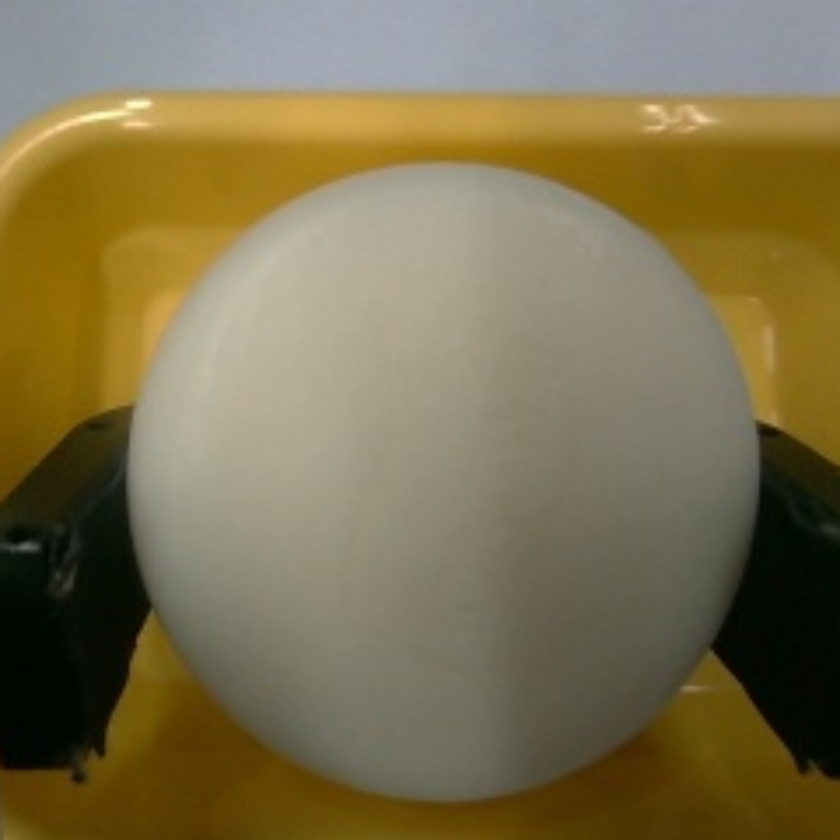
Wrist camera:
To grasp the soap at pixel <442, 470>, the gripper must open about 5.6 centimeters.
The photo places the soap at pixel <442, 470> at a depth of 6.4 centimeters.
